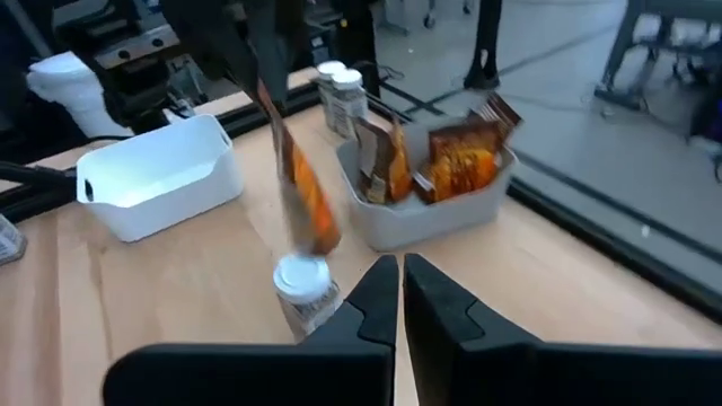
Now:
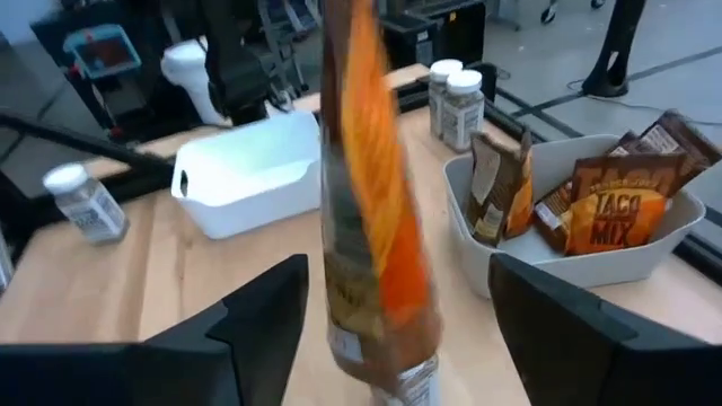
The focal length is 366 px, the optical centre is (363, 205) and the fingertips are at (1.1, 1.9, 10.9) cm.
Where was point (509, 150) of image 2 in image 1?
[379, 128]
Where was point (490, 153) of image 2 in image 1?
[368, 134]
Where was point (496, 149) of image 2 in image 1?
[371, 129]
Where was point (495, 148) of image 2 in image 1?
[370, 128]
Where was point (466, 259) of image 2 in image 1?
[362, 221]
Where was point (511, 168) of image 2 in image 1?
[384, 143]
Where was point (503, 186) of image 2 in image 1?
[382, 159]
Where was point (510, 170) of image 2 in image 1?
[384, 145]
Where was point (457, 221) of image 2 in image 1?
[351, 192]
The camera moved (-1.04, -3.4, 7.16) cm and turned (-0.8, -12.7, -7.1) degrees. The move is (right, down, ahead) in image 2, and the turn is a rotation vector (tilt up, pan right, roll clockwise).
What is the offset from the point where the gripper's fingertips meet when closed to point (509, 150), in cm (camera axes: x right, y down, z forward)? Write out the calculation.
In image 1: (379, 128)
Lens distortion: small
With the camera's turn undone = (379, 128) rotated by (0.8, 12.7, 7.1) degrees = (473, 127)
Shift in x = 473 - 509 = -36 px
Pixels from centre = 473 - 363 = 110 px
Depth = (focal length × move right - pixels from centre × move ahead) / shift = (366 × (-1.04) - 110 × 7.16) / (-36) = (-380.64 - 787.6) / (-36) = -1168.24 / (-36) = 32.5 cm
Right of the camera = (x - centre x) × depth / focal length = (509 - 363) × 32.5 / 366 = 13.0 cm
Down from the camera = (y - centre y) × depth / focal length = (150 - 205) × 32.5 / 366 = -4.9 cm
Offset = (right, down, depth) - fingertips = (13.0, -4.9, 32.5) - (1.1, 1.9, 10.9) = (11.9, -6.8, 21.6) cm
Between the fingers? no
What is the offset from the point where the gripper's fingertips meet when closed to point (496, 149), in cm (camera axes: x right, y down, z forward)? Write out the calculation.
In image 1: (371, 129)
Lens distortion: small
With the camera's turn undone = (371, 129) rotated by (0.8, 12.7, 7.1) degrees = (464, 128)
Shift in x = 464 - 496 = -32 px
Pixels from centre = 464 - 363 = 101 px
Depth = (focal length × move right - pixels from centre × move ahead) / shift = (366 × (-1.04) - 101 × 7.16) / (-32) = (-380.64 - 723.16) / (-32) = -1103.8 / (-32) = 34.5 cm
Right of the camera = (x - centre x) × depth / focal length = (496 - 363) × 34.5 / 366 = 12.5 cm
Down from the camera = (y - centre y) × depth / focal length = (149 - 205) × 34.5 / 366 = -5.3 cm
Offset = (right, down, depth) - fingertips = (12.5, -5.3, 34.5) - (1.1, 1.9, 10.9) = (11.4, -7.2, 23.6) cm
Between the fingers? no
